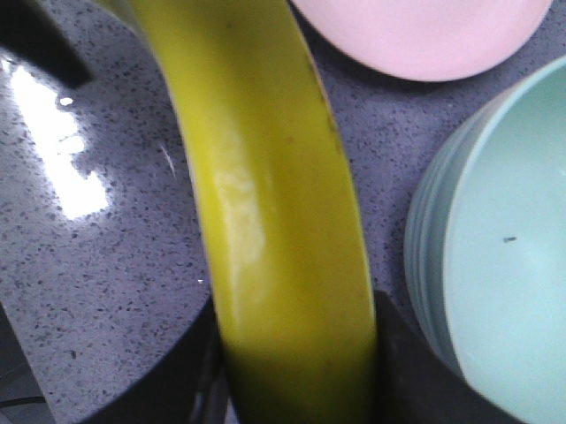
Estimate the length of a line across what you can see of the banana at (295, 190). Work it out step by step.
True span ≈ 3.0 cm
Opposite edges: (200, 222), (350, 173)
Apparent span = √((350 − 200)² + (222 − 173)²) = 158 px
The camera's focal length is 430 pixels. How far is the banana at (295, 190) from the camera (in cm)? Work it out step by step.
Depth = focal length × true span / apparent span = 430 × 3.0 / 158 = 8.2 cm
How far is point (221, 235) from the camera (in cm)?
8.0
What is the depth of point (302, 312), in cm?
7.6
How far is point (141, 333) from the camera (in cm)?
23.6
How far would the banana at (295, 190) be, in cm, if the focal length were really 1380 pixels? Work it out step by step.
Depth = focal length × true span / apparent span = 1380 × 3.0 / 158 = 26.2 cm
